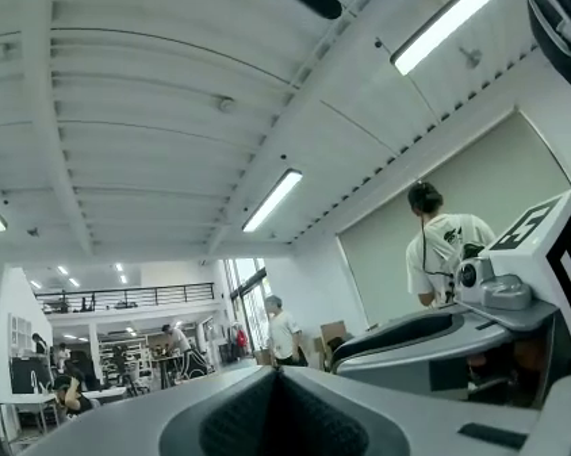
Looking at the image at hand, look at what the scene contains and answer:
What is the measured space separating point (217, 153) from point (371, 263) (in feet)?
10.012

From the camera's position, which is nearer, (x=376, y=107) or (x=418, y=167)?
(x=376, y=107)

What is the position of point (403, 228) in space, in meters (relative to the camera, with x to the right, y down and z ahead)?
(2.027, -0.059, 3.286)

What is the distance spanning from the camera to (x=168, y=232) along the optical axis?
10.605ft

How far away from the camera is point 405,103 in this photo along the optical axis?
2236 mm

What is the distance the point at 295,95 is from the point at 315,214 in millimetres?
2248

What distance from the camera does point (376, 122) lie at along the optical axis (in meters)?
2.436

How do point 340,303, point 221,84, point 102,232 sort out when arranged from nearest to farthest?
point 221,84
point 102,232
point 340,303

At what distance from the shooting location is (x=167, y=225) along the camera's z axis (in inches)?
121.37

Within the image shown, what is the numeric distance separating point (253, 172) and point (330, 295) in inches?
108.05

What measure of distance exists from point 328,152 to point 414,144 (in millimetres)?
1418

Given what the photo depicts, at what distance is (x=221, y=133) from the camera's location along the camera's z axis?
2.138 metres

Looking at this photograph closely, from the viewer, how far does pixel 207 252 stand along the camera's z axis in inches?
145.76

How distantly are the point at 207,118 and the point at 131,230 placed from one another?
7.508 feet

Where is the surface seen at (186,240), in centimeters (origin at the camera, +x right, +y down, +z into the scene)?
(-183.9, 17.9, 355.7)

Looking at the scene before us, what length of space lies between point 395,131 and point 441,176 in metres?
1.149

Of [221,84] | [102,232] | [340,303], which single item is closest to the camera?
[221,84]

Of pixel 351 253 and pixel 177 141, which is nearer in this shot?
pixel 177 141

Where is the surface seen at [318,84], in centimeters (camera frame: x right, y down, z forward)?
(31.2, -136.3, 179.9)

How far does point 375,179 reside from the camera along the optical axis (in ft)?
11.136

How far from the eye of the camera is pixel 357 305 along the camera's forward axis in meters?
3.457

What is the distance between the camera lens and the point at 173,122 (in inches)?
73.65

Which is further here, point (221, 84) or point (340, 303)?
point (340, 303)
